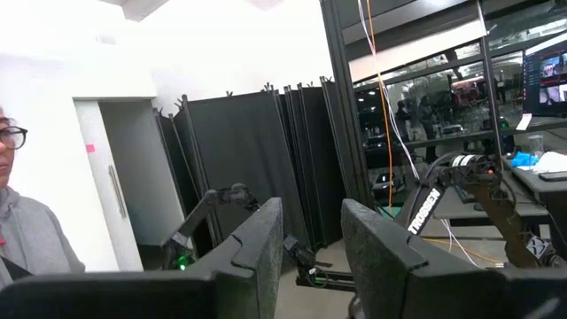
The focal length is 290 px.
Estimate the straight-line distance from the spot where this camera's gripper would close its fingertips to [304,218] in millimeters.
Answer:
2968

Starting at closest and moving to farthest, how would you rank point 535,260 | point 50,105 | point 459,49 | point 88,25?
point 535,260, point 50,105, point 88,25, point 459,49

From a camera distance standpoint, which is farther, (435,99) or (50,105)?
(435,99)

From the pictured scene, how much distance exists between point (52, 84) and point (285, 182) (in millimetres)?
2322

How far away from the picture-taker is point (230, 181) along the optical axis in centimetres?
250.1

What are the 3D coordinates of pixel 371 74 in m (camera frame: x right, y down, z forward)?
(1.015, -1.044, 3.524)

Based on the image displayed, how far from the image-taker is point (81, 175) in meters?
2.684

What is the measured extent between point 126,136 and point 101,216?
3.216ft

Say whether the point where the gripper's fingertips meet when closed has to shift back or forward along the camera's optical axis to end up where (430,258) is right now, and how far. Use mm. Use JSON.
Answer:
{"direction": "back", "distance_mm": 47}

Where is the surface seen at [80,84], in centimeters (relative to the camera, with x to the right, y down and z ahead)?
(-203.0, -73.0, 275.9)

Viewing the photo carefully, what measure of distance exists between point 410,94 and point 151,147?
3.142m

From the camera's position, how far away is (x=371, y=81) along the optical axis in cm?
354.6

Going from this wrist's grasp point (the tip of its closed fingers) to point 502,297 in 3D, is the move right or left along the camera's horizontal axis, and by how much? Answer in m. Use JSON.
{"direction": "right", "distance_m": 0.017}

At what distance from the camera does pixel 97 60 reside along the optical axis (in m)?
2.903

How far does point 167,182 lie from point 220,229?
1.146 metres

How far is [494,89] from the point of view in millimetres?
3147

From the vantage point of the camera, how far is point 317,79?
127.13 inches

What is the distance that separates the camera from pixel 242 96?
2.657 meters

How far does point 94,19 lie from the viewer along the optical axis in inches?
115.50

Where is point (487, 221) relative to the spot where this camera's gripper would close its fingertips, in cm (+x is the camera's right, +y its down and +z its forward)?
(72.0, 21.0, 93.8)

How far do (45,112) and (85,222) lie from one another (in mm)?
1050

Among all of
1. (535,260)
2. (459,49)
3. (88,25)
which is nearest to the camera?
(535,260)

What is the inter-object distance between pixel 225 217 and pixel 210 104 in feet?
3.229

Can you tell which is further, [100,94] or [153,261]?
[153,261]

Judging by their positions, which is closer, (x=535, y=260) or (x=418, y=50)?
(x=535, y=260)

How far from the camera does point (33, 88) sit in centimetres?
247.7

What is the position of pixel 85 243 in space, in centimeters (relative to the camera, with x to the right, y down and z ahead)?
(-190.6, 78.1, 265.9)
